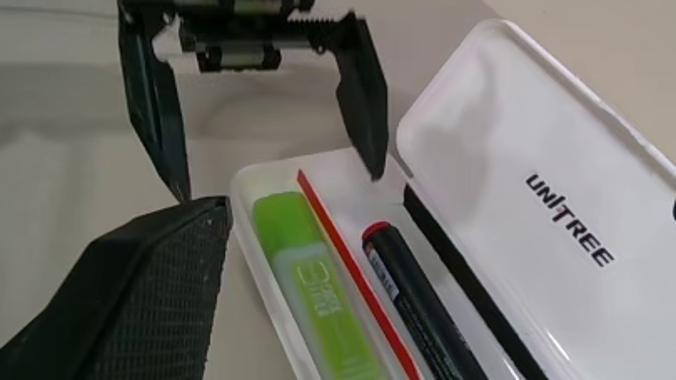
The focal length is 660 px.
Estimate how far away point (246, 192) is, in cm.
31.8
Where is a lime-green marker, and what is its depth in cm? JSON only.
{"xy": [287, 229], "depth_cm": 30.0}
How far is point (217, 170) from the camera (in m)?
0.341
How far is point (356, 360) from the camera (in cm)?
26.1
